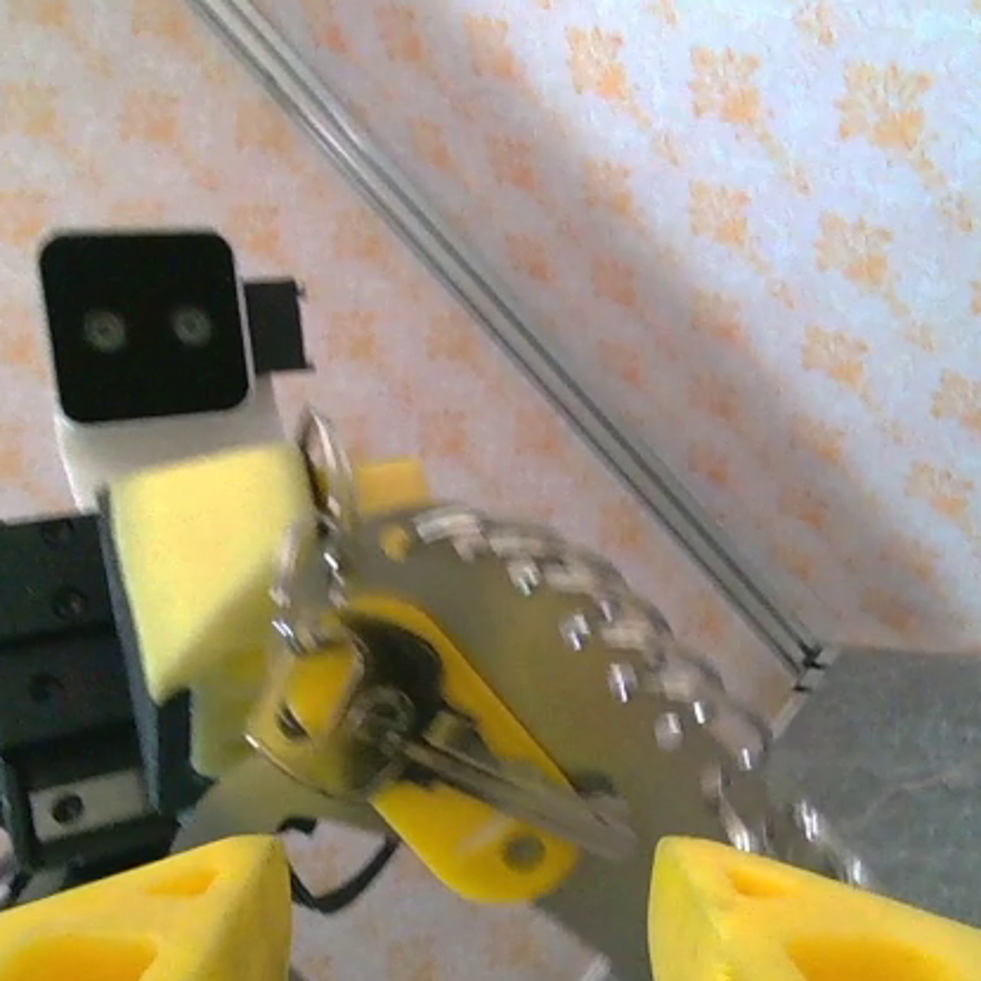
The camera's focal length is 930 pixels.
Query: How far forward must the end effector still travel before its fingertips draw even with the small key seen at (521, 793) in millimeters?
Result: 23 mm
